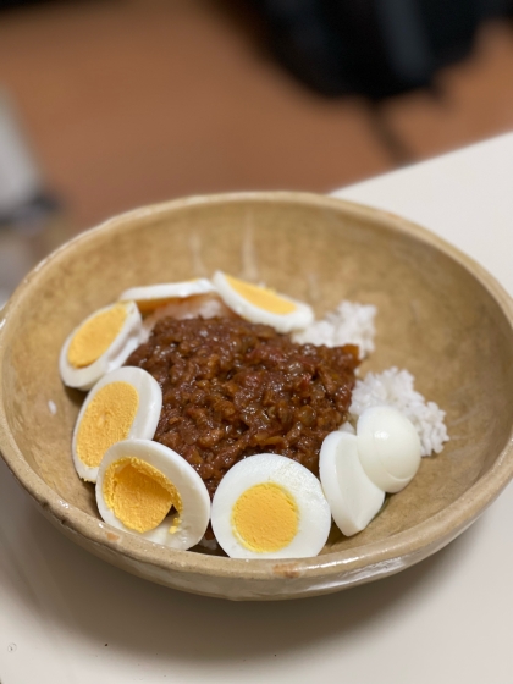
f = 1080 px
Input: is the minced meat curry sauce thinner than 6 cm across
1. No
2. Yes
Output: 1.
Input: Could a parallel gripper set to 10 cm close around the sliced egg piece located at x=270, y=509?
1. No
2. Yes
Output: 2.
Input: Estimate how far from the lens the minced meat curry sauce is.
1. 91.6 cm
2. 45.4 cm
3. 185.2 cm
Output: 2.
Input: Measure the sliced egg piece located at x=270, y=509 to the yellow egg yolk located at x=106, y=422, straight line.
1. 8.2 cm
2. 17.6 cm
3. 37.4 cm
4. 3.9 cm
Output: 1.
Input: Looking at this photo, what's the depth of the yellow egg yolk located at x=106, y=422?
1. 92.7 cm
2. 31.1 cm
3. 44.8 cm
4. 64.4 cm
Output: 3.
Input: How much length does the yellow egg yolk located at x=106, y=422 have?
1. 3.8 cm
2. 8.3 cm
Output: 1.
